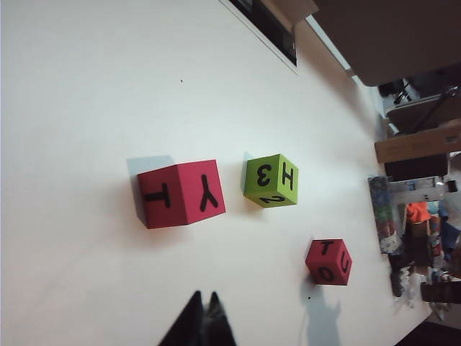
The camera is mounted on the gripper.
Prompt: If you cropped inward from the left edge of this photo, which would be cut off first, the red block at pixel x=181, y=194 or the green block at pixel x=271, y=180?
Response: the red block

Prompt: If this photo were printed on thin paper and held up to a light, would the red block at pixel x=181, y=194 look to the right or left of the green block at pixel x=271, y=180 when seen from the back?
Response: right

